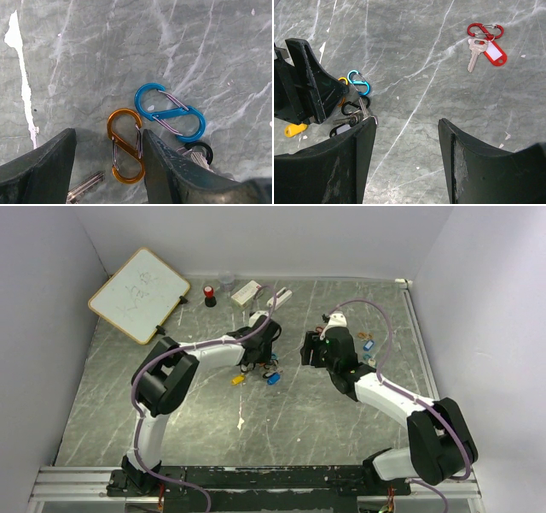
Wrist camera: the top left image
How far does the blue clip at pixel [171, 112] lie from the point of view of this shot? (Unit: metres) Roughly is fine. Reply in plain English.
The camera is 0.15 m from the blue clip at pixel [171, 112].
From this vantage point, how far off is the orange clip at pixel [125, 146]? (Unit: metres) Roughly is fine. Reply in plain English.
0.15 m from the camera.
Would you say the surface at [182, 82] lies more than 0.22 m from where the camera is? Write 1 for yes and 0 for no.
0
